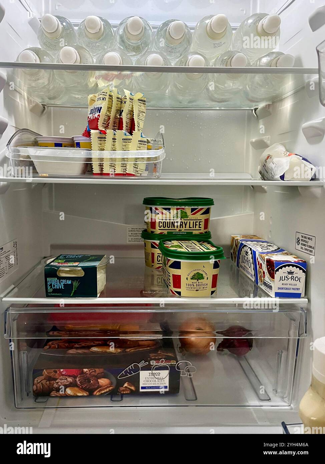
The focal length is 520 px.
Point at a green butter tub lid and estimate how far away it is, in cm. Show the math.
Location: (177, 201)
Endpoints: (143, 201), (214, 202)
Size in the image = √((214 − 143)² + (202 − 201)²) = 71 px
Real size ≈ 12.0 cm
Distance from the camera = focal length × real size / size in the image = 520 × 12.0 / 71 = 87.9 cm
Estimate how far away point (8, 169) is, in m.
0.773
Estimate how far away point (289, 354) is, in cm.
79.9
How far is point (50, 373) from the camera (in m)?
0.778
